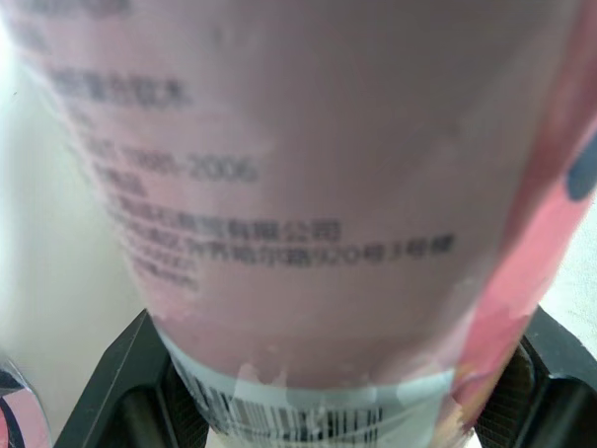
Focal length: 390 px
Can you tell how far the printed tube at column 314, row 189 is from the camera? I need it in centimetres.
Roughly 4.1 cm

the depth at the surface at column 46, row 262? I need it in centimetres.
Roughly 13.7 cm

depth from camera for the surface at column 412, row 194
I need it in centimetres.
Roughly 4.2 cm

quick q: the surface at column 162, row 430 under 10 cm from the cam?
Yes

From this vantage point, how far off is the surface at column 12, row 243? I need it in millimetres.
Roughly 140 mm

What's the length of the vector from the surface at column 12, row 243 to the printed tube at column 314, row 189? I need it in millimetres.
Roughly 145 mm

